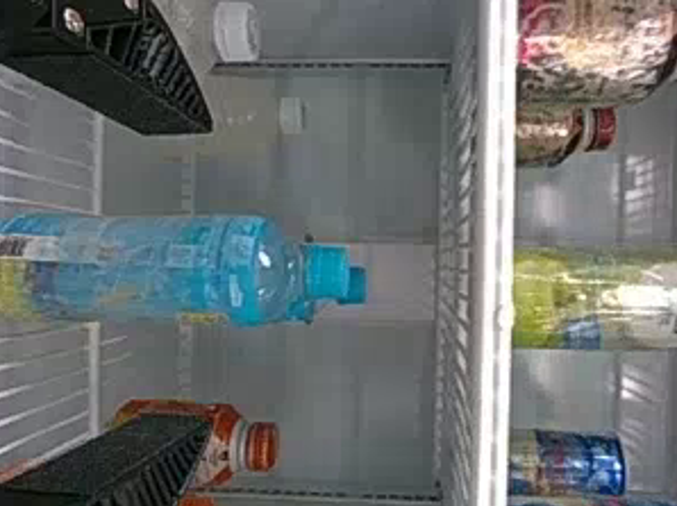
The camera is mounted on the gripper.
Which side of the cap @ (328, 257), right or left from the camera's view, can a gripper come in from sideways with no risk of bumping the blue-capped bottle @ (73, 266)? right
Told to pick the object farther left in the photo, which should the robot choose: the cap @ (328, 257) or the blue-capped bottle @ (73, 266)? the blue-capped bottle
